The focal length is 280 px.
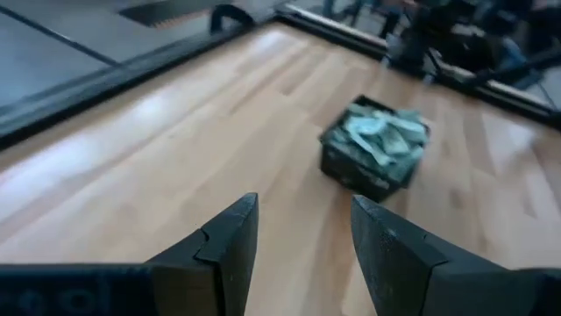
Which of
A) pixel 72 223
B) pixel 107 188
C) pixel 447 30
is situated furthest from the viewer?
pixel 447 30

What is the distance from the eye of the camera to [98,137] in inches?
13.09

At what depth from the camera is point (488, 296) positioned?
0.05 m

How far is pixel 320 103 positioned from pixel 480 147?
0.30m

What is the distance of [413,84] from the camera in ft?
2.11

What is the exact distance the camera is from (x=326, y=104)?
0.50 m

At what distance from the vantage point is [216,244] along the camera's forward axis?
0.07 metres

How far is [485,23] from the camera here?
1.537 feet

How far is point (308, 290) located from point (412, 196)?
0.20 metres

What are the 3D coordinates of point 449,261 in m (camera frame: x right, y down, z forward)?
(0.036, 0.021, 0.060)

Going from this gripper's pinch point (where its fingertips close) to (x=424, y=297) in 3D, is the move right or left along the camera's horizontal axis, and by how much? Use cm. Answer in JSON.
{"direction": "right", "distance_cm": 2.2}

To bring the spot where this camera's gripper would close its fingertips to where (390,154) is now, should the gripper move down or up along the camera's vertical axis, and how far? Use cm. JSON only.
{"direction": "up", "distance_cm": 2.7}

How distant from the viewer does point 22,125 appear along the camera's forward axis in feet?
1.00

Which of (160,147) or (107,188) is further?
(160,147)

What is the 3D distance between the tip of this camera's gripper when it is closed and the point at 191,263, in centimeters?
5.9

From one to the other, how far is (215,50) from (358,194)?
1.311ft

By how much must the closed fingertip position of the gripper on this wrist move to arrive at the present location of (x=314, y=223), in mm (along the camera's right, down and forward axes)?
(24, 49, 199)

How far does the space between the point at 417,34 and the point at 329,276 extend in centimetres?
63.2

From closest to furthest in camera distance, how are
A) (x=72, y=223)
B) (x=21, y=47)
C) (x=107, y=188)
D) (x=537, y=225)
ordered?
1. (x=72, y=223)
2. (x=107, y=188)
3. (x=537, y=225)
4. (x=21, y=47)

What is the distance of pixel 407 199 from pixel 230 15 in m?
0.54

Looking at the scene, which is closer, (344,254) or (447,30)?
(344,254)

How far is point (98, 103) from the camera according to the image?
0.37 m

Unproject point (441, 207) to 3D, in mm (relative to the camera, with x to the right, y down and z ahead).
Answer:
(207, 61, 368)

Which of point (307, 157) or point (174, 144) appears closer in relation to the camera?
point (174, 144)

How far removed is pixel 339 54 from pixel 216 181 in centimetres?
50.3

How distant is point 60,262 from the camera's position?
0.23m

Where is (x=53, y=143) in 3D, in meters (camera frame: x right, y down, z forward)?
(-0.254, -0.019, 0.312)
